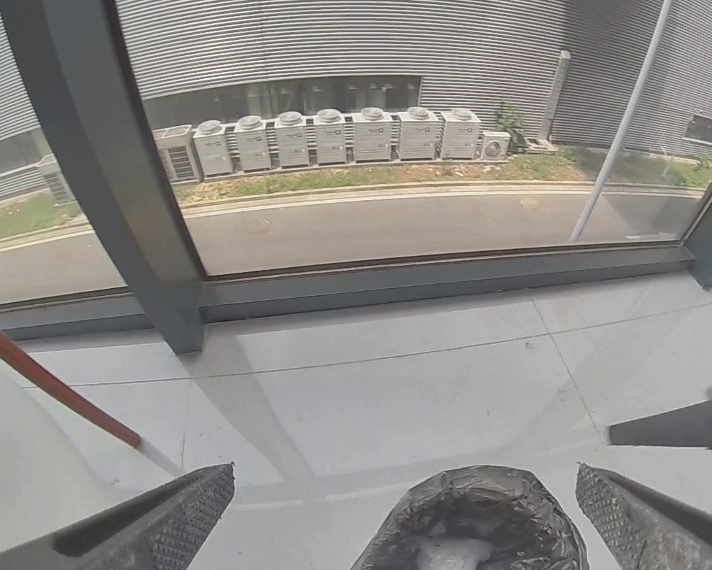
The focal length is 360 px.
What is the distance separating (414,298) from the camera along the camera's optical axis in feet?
2.71

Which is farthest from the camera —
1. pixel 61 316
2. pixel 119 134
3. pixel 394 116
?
pixel 61 316

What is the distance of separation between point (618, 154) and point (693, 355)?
0.55 meters

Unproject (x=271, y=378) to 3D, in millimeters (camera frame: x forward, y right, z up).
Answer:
(708, -171, -186)

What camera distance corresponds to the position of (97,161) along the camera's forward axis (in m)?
0.42

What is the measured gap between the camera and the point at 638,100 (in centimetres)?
58.7

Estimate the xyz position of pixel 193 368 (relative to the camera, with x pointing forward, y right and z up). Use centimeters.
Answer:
(72.4, -34.3, -17.2)

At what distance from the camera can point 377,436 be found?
24.56 inches

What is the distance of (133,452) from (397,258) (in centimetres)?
69.2

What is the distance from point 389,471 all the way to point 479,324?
1.251ft

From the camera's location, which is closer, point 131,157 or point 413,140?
point 131,157

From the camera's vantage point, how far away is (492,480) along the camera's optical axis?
0.35 metres

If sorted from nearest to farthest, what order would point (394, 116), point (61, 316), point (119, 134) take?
point (119, 134) < point (394, 116) < point (61, 316)

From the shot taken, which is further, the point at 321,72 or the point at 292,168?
the point at 292,168

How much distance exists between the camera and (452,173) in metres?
0.70

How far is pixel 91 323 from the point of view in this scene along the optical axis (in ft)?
2.48

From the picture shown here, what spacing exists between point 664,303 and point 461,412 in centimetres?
71.5

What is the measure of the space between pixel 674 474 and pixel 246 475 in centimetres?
83.5

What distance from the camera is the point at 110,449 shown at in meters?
0.60

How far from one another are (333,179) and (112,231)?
39.7 cm

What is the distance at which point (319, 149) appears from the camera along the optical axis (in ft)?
2.11

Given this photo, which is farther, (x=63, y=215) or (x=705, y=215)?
(x=705, y=215)

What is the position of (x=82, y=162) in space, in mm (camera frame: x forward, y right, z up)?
(415, -369, 164)
